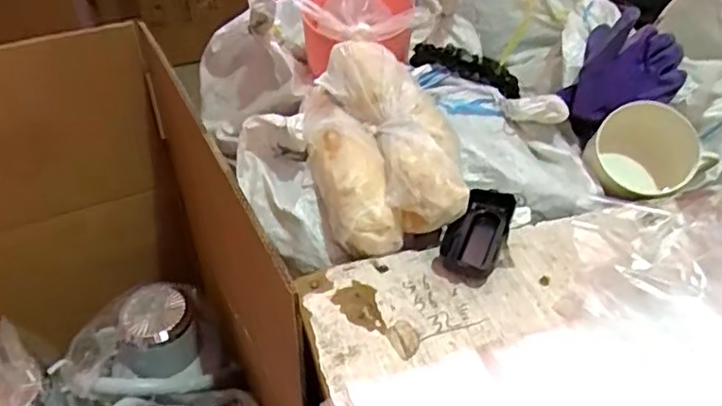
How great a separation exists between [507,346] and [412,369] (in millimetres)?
84

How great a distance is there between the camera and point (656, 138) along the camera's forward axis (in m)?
0.696

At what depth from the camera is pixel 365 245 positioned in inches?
23.20

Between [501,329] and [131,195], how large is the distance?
2.081ft

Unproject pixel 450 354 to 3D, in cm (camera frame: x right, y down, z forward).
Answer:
(7.3, 12.4, 52.1)

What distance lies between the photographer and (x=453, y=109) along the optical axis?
681 mm

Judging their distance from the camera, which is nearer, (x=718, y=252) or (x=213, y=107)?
(x=718, y=252)

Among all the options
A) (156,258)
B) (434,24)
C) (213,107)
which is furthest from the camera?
(156,258)

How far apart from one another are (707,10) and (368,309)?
0.674 meters

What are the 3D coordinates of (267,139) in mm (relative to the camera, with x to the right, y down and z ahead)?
(-93, -64, 637)

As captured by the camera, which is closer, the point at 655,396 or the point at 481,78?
the point at 655,396

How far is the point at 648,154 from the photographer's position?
0.705 meters

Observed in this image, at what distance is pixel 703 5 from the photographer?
87.5cm

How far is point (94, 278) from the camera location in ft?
3.391

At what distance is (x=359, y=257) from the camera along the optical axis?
1.967ft

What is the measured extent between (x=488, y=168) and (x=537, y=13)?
30.9 centimetres

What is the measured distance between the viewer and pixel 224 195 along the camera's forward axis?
762 mm

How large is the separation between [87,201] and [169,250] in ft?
0.537

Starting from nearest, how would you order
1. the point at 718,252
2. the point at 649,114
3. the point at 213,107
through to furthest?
1. the point at 718,252
2. the point at 649,114
3. the point at 213,107

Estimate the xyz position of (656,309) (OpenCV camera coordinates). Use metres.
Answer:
(0.249, 0.090, 0.535)

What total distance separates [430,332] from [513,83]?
1.127ft

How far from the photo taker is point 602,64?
744 mm

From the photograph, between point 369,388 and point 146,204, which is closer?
point 369,388
